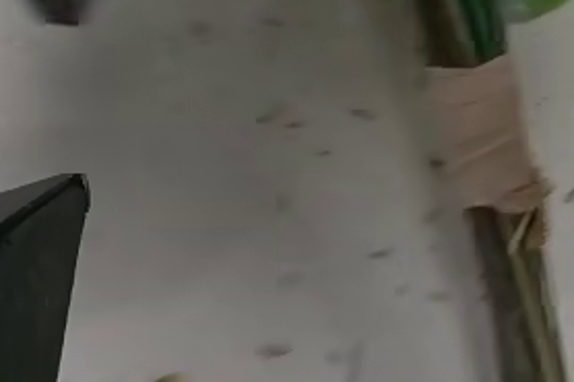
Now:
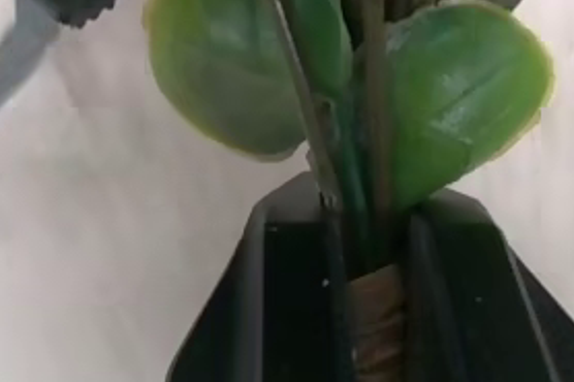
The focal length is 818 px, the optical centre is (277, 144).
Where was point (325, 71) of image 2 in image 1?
moved
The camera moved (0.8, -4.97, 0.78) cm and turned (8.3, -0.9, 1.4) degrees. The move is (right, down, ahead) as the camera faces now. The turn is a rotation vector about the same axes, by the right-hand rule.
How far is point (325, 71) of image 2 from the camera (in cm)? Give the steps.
In image 1: it moved, so can't triangulate
Depth ~ 8.2 cm
